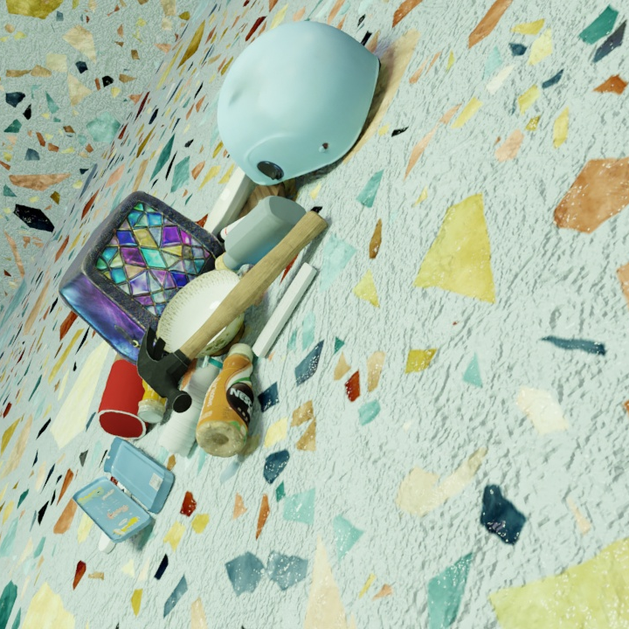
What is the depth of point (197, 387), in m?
1.055
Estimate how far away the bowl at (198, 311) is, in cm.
110.7
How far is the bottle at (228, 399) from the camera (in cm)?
97.6
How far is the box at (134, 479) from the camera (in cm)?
115.3
